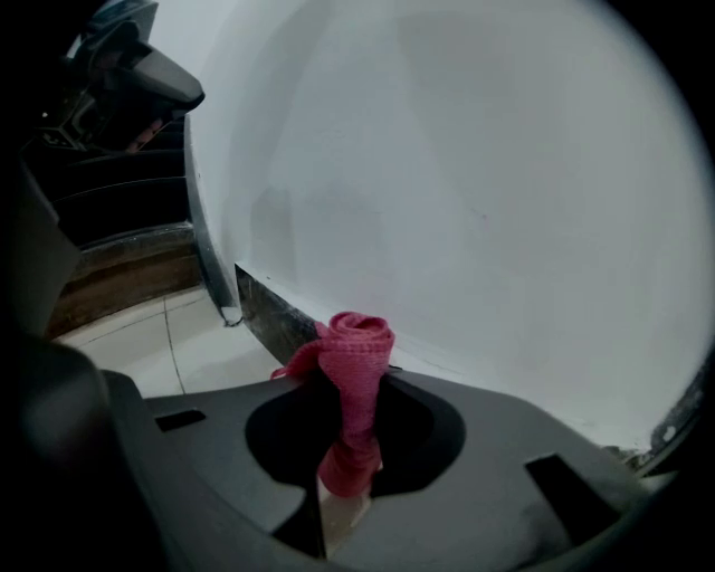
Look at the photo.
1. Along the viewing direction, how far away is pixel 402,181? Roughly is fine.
0.10 m.
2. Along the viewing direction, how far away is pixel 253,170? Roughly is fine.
0.19 m.
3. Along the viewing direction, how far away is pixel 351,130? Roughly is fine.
0.10 m.
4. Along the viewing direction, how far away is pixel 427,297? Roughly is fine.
0.11 m.
